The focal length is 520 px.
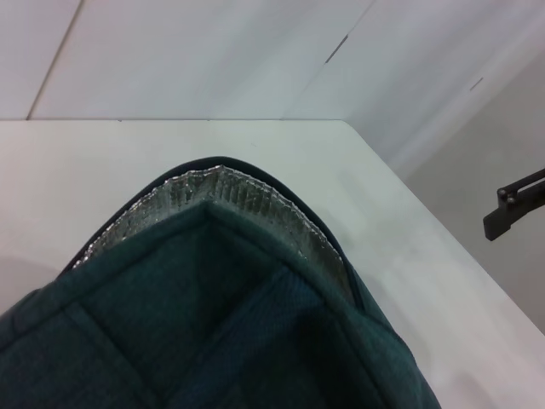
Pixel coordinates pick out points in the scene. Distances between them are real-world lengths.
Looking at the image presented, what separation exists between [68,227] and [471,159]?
1.347 meters

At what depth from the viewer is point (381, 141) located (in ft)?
3.847

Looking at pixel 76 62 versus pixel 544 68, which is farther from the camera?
pixel 544 68

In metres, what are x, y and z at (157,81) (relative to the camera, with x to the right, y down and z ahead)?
(-0.105, -0.121, 0.504)

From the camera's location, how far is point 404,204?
83.9 cm

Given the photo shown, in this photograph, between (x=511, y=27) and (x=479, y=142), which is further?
(x=479, y=142)

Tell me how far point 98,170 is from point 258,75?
243mm

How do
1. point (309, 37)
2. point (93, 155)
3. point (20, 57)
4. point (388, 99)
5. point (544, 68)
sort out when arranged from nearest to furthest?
point (20, 57)
point (93, 155)
point (309, 37)
point (388, 99)
point (544, 68)

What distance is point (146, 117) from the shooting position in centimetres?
54.3

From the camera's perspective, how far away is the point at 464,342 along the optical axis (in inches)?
25.38

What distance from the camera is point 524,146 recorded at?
143.8cm

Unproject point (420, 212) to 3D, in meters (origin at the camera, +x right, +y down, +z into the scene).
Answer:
(0.252, 0.010, 0.857)

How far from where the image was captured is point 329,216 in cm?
65.3

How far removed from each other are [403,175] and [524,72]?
422 mm

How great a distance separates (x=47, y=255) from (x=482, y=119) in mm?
1378

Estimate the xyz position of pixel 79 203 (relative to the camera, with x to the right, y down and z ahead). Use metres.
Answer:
(-0.148, -0.003, 0.412)

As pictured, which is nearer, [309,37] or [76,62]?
[76,62]

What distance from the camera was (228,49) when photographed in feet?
1.743

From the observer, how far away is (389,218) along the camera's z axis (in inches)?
30.04

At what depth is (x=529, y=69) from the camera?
1399mm

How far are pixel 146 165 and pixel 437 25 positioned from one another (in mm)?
555

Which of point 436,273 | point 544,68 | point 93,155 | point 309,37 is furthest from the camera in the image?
point 544,68

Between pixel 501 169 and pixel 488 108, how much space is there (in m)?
0.176
